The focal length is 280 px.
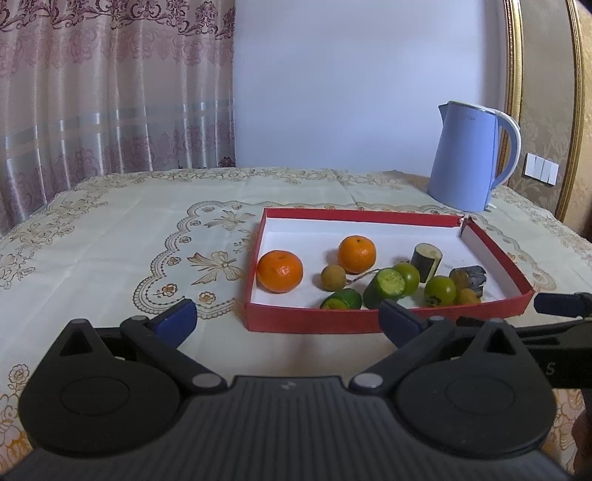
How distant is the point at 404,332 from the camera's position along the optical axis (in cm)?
10.2

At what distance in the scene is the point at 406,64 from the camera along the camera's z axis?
2.942 feet

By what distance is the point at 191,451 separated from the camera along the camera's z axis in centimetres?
3.7

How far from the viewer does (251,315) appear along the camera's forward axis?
214 millimetres

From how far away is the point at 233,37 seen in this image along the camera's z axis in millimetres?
1086

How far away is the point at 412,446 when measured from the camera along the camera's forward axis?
3.7 cm

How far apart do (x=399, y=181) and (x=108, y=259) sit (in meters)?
0.633

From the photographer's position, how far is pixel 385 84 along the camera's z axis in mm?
977

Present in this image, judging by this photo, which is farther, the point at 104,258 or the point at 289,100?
the point at 289,100

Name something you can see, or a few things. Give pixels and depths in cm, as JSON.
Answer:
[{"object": "table", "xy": [111, 229], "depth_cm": 37.1}]

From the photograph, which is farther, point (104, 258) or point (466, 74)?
point (466, 74)

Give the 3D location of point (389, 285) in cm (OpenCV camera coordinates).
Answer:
(9.1, 4.6, 23.5)

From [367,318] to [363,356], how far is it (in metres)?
0.033

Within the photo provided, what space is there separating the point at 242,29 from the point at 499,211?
1.300m

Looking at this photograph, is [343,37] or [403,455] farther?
[343,37]

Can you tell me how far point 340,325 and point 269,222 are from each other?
0.195 metres

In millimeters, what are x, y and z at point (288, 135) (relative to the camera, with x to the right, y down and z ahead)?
(1, -463, 1237)

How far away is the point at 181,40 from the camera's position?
0.895 metres
